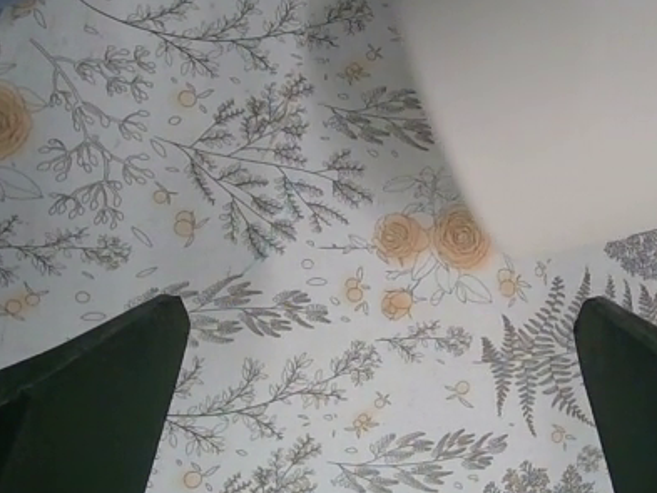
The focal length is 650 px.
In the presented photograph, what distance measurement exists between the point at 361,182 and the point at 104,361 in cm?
27.5

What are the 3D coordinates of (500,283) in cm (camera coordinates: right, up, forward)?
(10.6, -2.3, 39.3)

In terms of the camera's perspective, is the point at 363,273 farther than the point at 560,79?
Yes

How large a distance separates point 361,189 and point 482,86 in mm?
144

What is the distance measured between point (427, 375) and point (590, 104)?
0.206 meters

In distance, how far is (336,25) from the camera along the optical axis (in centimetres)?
37.5

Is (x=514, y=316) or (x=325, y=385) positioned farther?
(x=514, y=316)

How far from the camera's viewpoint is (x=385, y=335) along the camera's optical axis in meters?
0.377

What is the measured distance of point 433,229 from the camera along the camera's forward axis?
0.385 metres

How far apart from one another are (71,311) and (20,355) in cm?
3.1

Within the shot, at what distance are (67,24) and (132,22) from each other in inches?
1.25

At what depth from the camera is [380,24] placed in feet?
1.250

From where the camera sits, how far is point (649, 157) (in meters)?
0.228

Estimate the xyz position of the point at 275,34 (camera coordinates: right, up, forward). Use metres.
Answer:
(-0.030, 0.120, 0.368)

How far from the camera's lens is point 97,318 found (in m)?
0.346

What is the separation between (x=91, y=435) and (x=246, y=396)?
25.7 cm

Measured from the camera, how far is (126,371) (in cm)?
12.1

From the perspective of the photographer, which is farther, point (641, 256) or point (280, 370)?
point (641, 256)

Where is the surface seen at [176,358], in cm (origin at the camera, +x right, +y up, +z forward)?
(-3.3, -2.5, 14.9)

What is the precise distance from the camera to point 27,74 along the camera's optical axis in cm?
34.1

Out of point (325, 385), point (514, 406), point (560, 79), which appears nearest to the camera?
point (560, 79)

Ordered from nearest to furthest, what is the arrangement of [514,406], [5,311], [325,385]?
[5,311] → [325,385] → [514,406]

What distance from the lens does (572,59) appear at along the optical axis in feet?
0.723
